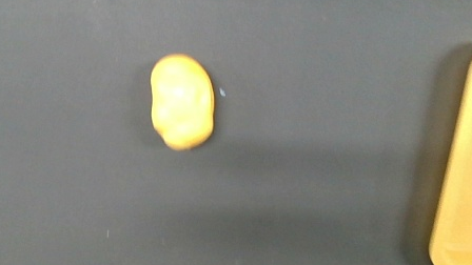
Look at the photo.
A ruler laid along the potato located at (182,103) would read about four inches.
